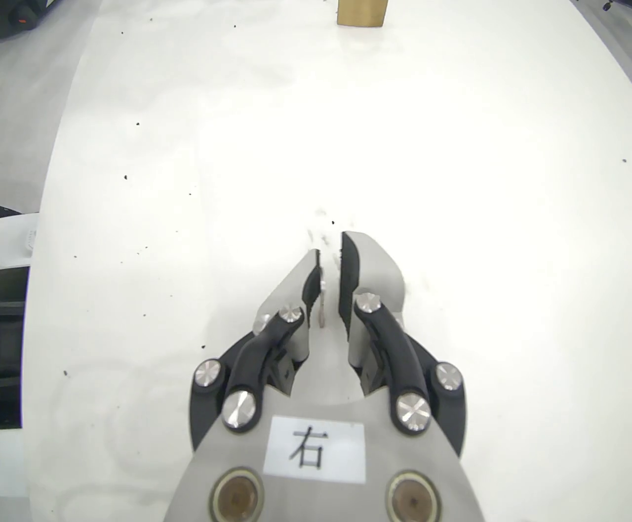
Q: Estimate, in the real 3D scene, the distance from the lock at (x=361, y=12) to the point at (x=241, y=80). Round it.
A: 12 cm.
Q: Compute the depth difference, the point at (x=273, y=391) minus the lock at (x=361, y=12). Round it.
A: -14 cm.
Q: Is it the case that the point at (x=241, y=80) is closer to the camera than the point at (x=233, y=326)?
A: No.
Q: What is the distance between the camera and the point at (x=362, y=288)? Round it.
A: 10 cm.
